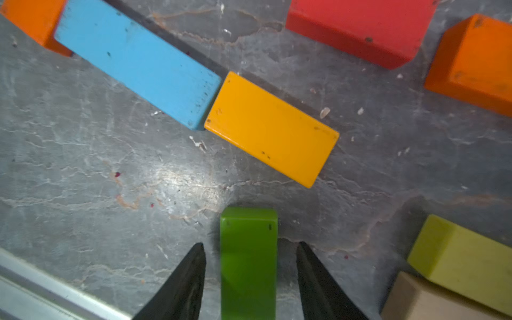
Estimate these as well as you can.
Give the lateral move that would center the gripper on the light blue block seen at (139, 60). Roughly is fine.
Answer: left by 6 cm
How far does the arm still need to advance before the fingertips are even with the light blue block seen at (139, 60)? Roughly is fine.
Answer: 4 cm
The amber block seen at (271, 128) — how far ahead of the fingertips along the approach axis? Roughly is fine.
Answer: 2 cm
